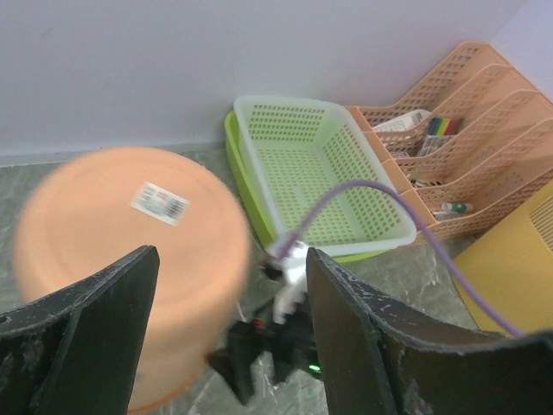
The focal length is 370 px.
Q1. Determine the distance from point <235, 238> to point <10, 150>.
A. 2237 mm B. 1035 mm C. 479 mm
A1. C.

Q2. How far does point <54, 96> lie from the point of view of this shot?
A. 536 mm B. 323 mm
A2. A.

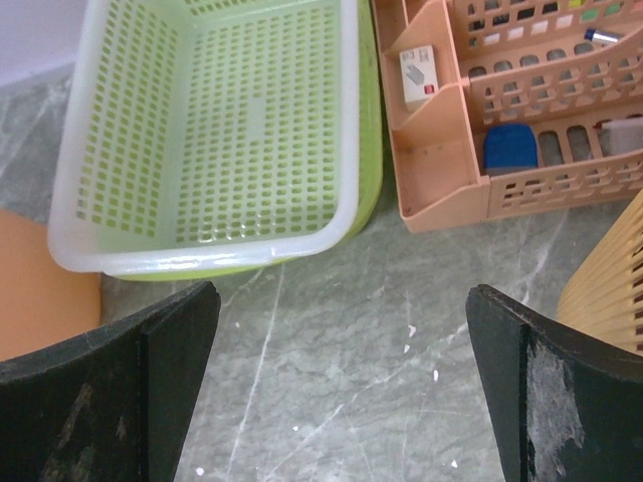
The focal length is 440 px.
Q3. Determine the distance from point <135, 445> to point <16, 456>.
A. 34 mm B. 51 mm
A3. A.

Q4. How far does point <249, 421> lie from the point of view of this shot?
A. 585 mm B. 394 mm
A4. B.

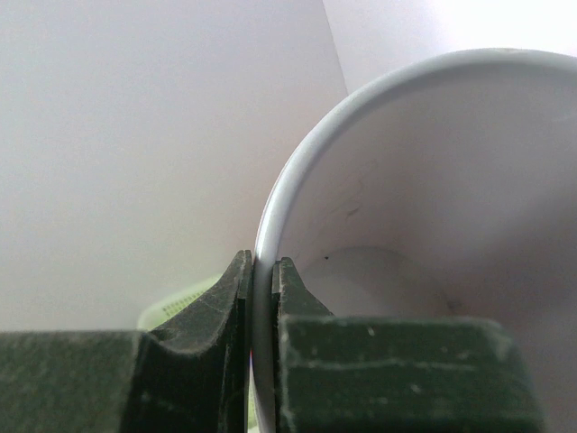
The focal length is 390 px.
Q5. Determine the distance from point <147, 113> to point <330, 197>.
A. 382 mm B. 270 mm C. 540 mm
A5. C.

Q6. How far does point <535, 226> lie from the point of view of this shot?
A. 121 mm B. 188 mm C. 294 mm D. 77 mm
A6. B.

